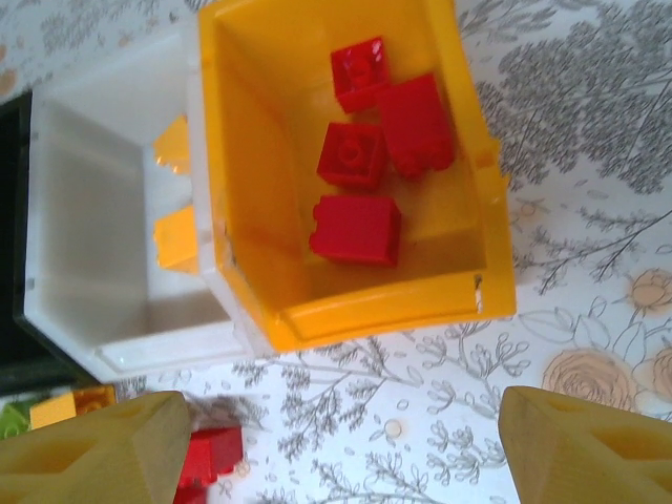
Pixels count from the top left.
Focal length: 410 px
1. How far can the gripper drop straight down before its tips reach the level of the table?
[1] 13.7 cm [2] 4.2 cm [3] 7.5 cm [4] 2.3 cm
[1] 13.7 cm
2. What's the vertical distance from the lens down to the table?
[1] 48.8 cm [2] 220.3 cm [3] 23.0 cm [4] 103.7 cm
[3] 23.0 cm
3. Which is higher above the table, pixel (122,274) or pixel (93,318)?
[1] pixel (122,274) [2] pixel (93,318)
[2] pixel (93,318)
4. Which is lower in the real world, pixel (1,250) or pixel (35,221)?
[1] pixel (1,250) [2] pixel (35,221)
[1] pixel (1,250)
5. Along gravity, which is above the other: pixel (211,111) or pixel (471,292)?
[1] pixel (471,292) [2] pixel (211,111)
[2] pixel (211,111)
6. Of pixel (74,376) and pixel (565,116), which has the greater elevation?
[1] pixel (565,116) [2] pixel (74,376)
[2] pixel (74,376)
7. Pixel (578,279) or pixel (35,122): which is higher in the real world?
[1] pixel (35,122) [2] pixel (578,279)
[1] pixel (35,122)
